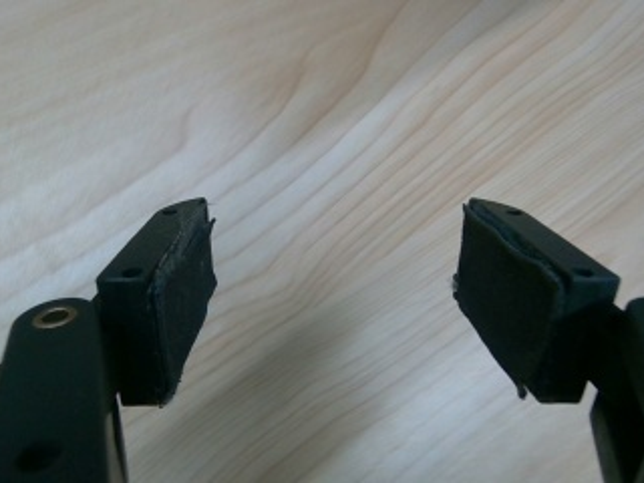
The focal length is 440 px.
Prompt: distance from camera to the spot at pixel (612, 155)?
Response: 18.4 centimeters

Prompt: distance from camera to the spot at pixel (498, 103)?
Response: 18.4 centimeters

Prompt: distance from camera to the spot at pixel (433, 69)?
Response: 18.4 centimeters

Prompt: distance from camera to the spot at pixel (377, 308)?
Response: 14.6 centimeters

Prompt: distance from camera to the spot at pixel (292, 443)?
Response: 12.8 centimeters

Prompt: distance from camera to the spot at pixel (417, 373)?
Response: 14.1 centimeters

